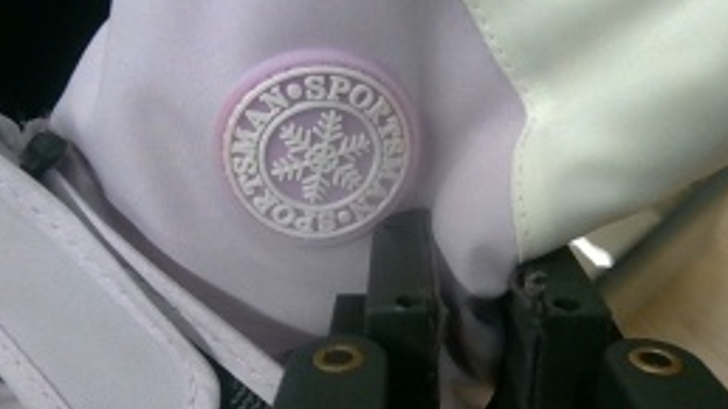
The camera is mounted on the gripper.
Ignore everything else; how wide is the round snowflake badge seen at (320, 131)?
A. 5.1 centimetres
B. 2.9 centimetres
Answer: B
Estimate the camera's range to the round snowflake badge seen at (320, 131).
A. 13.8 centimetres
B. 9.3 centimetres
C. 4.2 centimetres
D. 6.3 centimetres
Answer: B
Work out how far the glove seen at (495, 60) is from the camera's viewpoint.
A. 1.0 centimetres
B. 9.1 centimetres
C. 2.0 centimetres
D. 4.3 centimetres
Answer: B
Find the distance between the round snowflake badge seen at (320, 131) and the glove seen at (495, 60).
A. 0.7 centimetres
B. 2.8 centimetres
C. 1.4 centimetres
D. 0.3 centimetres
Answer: B
